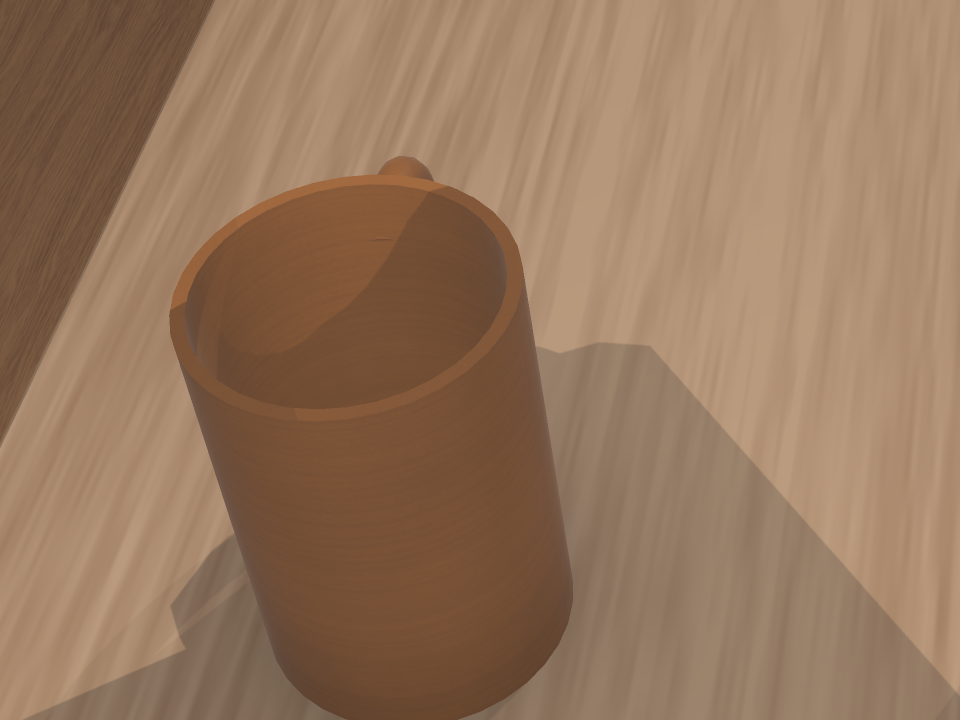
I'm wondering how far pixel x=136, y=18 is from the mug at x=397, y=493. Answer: 159.7 centimeters
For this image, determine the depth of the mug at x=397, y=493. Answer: 39.9 centimeters
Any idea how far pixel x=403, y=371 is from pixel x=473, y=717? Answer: 7.6 centimeters
